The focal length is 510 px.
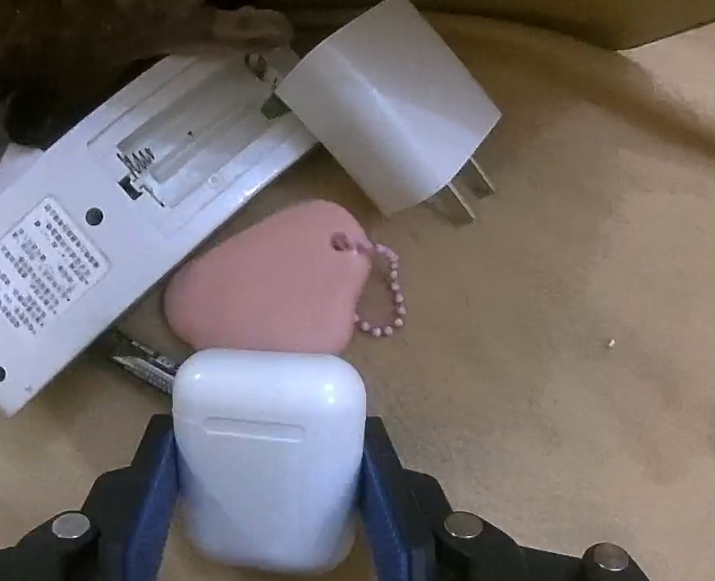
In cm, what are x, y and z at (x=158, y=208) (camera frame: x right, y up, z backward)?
(-4.6, 2.0, -11.1)

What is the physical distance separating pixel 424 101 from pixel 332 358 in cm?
6.1

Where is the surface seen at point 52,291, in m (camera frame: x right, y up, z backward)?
(-0.070, 0.000, -0.101)

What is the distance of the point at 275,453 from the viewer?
97mm

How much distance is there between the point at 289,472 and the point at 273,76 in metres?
0.096

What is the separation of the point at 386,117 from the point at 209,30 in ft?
0.159

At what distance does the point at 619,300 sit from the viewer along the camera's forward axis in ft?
0.414

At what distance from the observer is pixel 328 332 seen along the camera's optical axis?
11.4 cm

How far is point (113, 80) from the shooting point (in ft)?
0.391

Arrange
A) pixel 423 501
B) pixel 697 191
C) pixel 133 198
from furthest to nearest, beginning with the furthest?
pixel 697 191, pixel 133 198, pixel 423 501

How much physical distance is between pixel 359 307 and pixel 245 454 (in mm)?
47

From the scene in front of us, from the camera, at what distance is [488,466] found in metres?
0.122

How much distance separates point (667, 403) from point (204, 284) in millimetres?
131

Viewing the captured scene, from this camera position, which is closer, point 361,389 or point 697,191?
point 361,389

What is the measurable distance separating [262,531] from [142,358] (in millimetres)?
55

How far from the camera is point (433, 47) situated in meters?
0.112

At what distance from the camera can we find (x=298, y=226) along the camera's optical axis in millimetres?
115

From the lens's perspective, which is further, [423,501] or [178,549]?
[178,549]

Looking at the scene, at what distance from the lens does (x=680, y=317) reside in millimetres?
125

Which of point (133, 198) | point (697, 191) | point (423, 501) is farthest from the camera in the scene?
point (697, 191)

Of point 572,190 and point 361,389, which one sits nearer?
point 361,389

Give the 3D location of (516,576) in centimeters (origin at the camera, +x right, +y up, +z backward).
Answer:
(2.6, -4.3, -6.7)

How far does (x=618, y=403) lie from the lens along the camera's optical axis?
123 millimetres
